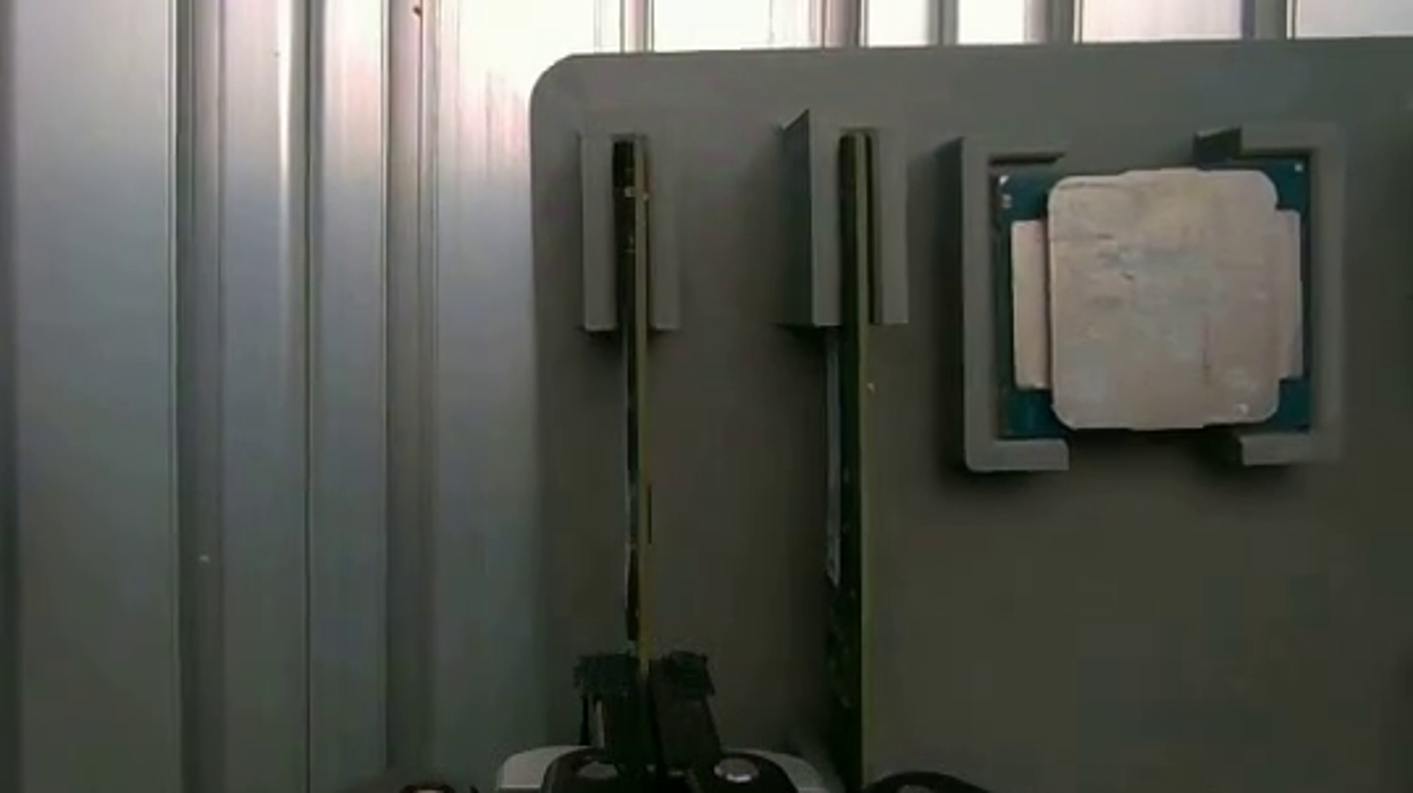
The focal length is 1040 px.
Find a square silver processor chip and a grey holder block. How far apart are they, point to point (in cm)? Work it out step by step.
Square silver processor chip: pixel (1177, 263), depth ≈ 17.1 cm
Grey holder block: pixel (815, 137), depth ≈ 16.4 cm
Offset across the image ≈ 6.5 cm
Depth offset = 17.1 − 16.4 = 0.7 cm
Total distance = √(offset across the image² + depth offset²) = √(6.5² + 0.7²) = 6.5 cm
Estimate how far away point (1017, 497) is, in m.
0.19
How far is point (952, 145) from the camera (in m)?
0.18
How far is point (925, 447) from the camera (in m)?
0.19
